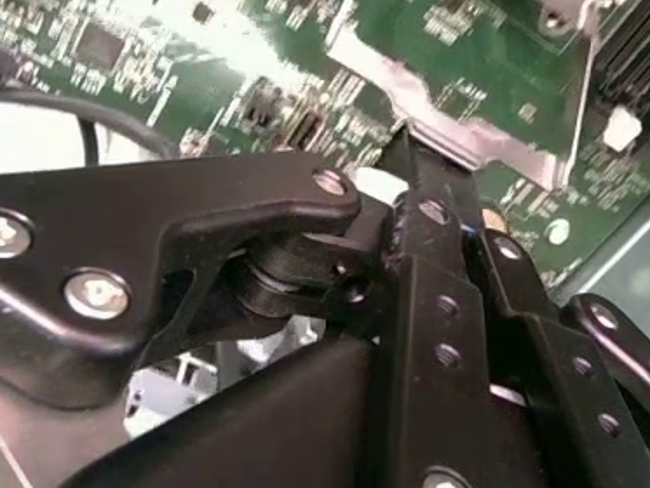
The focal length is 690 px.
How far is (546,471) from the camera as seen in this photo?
8.2 cm

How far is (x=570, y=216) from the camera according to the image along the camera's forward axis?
21.6cm

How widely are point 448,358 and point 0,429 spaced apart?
0.048m

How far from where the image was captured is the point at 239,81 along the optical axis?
0.195m

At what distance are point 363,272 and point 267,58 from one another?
9.8 cm

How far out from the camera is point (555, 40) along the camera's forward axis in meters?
0.184

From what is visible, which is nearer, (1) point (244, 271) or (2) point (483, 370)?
(2) point (483, 370)

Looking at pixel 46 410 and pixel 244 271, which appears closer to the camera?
pixel 46 410

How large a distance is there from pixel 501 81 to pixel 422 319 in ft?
0.409

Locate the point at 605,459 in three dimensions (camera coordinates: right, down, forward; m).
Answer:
(0.032, 0.024, 0.077)

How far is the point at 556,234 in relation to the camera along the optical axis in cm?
21.7

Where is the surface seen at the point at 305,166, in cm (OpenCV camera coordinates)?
(-0.3, -1.3, 11.4)

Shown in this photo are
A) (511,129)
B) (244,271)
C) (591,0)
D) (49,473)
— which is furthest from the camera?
(511,129)

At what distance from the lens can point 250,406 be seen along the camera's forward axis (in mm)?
71

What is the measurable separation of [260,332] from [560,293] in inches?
5.98

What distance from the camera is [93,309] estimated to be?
0.228 ft

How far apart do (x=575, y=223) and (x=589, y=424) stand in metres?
0.146

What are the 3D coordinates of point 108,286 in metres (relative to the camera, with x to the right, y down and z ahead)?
(-0.022, 0.004, 0.073)

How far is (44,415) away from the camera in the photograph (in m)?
0.069

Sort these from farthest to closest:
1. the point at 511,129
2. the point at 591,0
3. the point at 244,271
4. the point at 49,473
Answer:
the point at 511,129 > the point at 591,0 > the point at 244,271 > the point at 49,473

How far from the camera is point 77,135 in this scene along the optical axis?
0.220 metres

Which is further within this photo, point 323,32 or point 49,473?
point 323,32

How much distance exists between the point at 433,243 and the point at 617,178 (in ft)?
0.399
